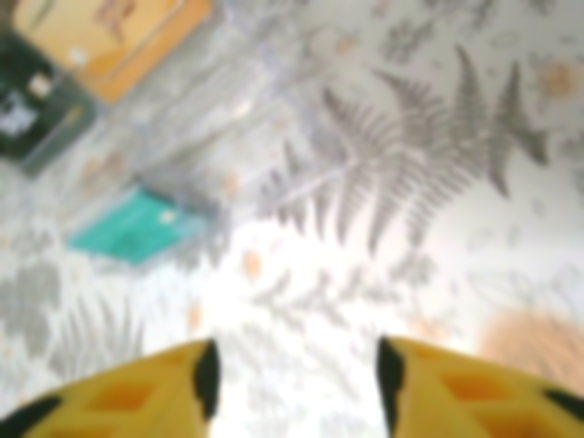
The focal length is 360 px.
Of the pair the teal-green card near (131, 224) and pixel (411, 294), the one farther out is the teal-green card near (131, 224).
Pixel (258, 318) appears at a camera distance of 21.9cm.
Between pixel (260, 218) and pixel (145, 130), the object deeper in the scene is pixel (145, 130).
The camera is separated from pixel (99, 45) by 17.9cm.
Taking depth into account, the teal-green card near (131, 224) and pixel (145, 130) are 10.7cm apart.
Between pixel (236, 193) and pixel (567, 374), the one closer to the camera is pixel (567, 374).
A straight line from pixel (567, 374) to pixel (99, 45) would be 25.8cm long.
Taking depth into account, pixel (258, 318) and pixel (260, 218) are 6.2cm apart.
